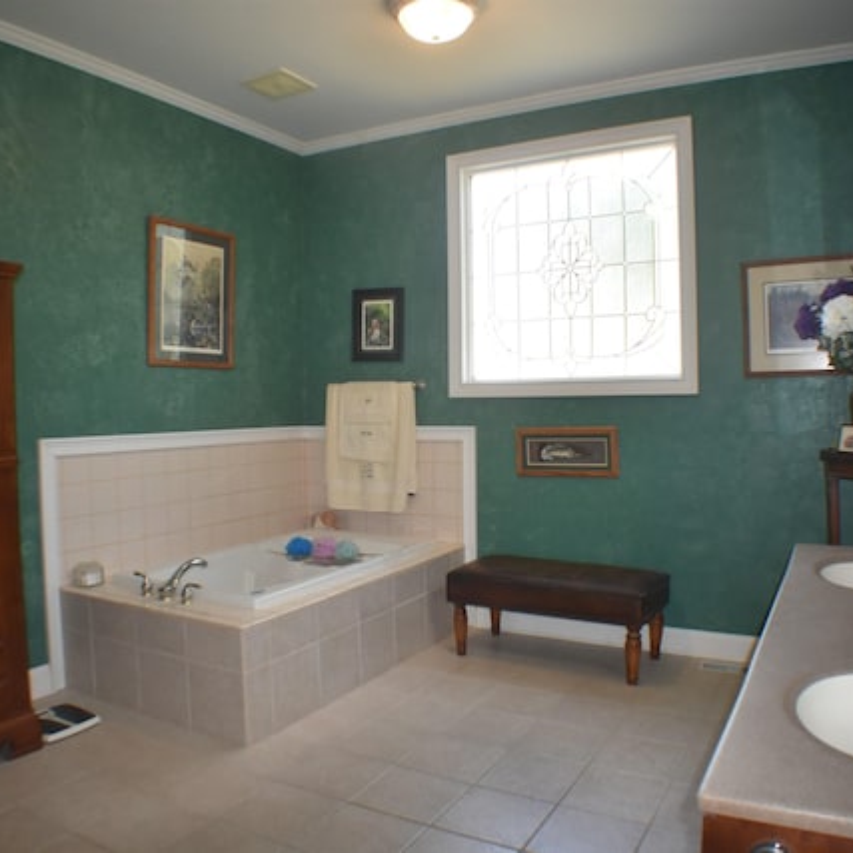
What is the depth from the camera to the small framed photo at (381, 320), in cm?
403.1
